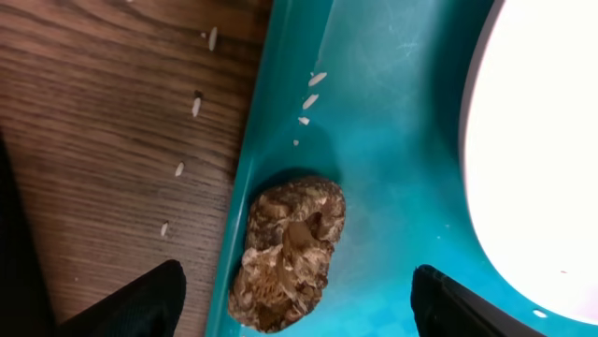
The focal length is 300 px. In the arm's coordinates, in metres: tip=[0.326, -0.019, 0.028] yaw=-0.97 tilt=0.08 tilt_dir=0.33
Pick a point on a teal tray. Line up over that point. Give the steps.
Teal tray: at (391, 47)
Going straight down, the gripper lands at: (296, 254)
Gap right in the picture ≈ 0.031 m
Gap up in the picture ≈ 0.067 m
Picture right, in the arm's axes = (cos(yaw), sin(yaw)) = (cos(-0.97), sin(-0.97)) = (0.565, -0.825)
Picture up, in the arm's axes = (-sin(yaw), cos(yaw)) = (0.825, 0.565)
Move = gap right · picture right + gap up · picture up = 0.031 · (0.565, -0.825) + 0.067 · (0.825, 0.565) = (0.073, 0.012) m
Target = tip + move = (0.326, -0.019) + (0.073, 0.012) = (0.399, -0.007) m
Length of the move = √(0.073² + 0.012²) = 0.074 m
Lined up before moving (within 0.02 m)? 0.074 ≥ 0.02, so no
